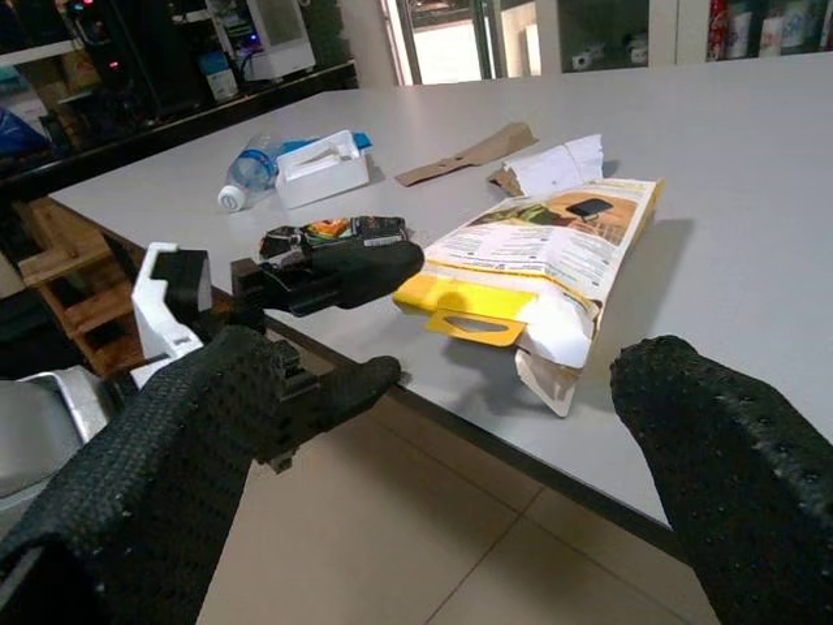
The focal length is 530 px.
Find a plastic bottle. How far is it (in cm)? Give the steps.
Position in the image: (253, 172)
Edges: (234, 160), (271, 188)
Size in the image = sqrt((271 - 234)^2 + (188 - 160)^2) = 46 px
Physical size: about 5.6 cm
Depth = focal length * physical size / size in the image = 530 * 5.6 / 46 = 64.5 cm
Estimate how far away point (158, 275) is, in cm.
23.6
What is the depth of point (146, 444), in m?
0.063
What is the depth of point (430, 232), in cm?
43.8
